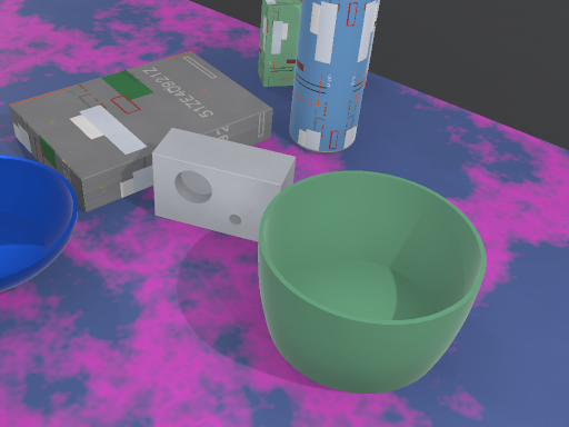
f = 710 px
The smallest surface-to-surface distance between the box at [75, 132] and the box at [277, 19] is 4.5 centimetres.
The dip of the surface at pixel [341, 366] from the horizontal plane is 81 deg.
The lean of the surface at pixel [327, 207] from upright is 5 deg.
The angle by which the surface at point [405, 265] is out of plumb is 13 deg.
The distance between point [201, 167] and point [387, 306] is 14.3 centimetres.
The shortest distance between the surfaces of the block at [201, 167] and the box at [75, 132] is 1.0 centimetres.
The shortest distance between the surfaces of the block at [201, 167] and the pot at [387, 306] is 1.7 centimetres.
